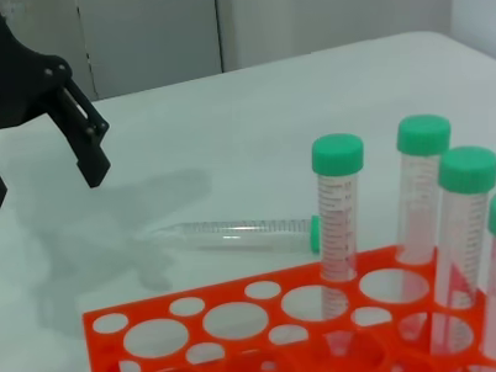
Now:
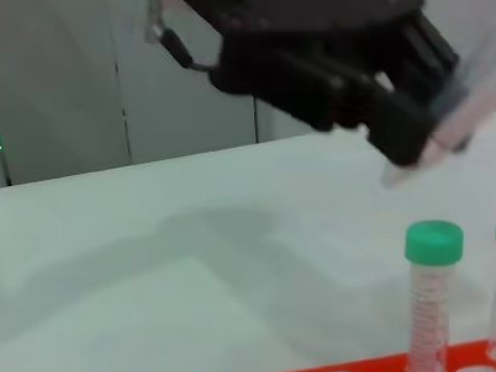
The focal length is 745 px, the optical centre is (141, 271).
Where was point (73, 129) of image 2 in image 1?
hidden
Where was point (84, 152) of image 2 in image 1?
hidden
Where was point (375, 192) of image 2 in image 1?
[318, 120]
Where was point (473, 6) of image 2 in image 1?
out of view
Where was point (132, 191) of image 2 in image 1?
hidden
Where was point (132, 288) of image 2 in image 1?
[82, 222]
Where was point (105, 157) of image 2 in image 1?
hidden
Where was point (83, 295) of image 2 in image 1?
[34, 230]
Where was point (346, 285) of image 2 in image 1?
[284, 208]
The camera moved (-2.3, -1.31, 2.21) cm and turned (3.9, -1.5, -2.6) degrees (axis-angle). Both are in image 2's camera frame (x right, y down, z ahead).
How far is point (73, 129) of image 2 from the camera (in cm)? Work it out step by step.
Same point in image 1: hidden, so can't triangulate
Estimated depth ≈ 191.6 cm
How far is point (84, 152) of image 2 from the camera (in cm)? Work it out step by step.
Same point in image 1: hidden, so can't triangulate
Estimated depth ≈ 194.5 cm
